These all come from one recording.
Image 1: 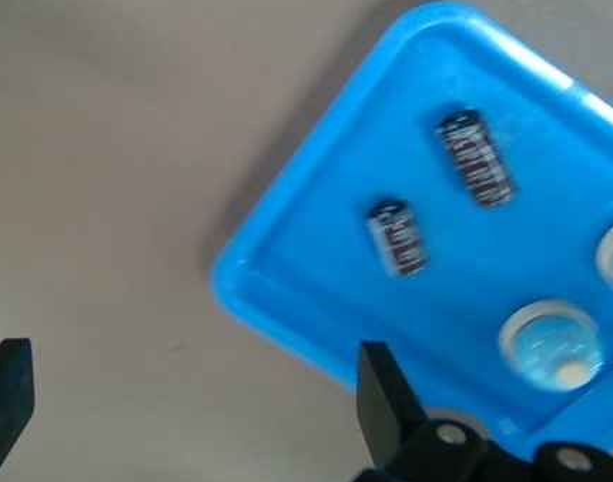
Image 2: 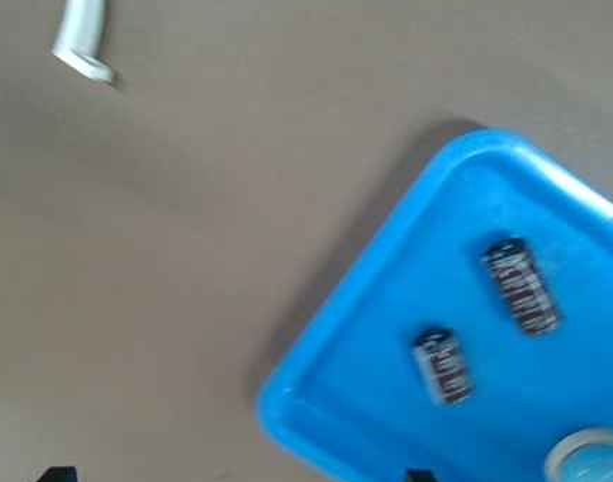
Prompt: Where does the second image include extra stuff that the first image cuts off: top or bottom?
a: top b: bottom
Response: a

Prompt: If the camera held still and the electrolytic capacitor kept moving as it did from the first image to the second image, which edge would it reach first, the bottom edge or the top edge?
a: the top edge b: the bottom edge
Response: b

